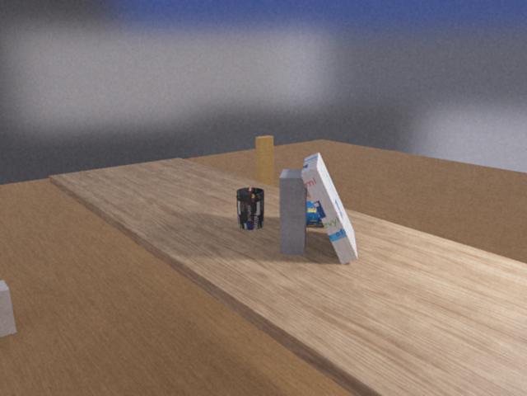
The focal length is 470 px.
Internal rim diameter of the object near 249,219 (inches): 2.8
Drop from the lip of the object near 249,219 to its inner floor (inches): 3.6
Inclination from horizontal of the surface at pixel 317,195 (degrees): 90
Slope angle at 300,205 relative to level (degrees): 90
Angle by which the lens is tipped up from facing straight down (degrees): 74
